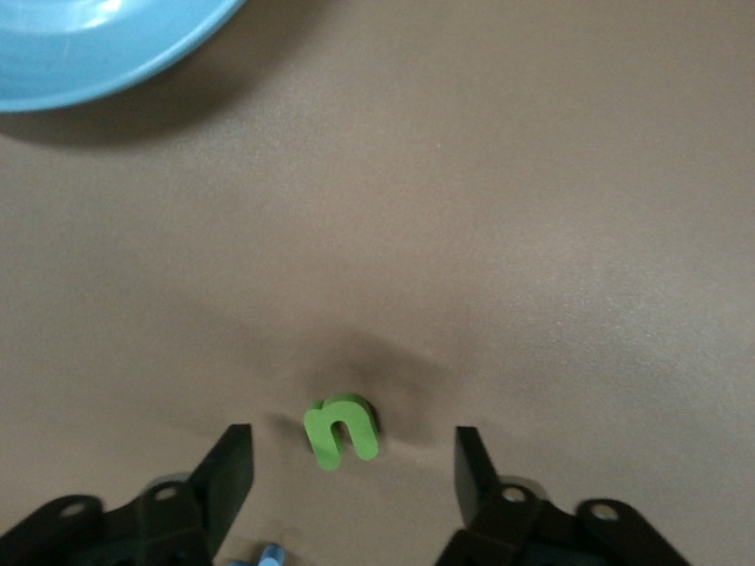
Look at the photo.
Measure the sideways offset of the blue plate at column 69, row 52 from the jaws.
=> 9.0 centimeters left
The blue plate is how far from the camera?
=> About 14.5 centimeters
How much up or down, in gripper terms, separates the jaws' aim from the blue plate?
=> 13.9 centimeters up
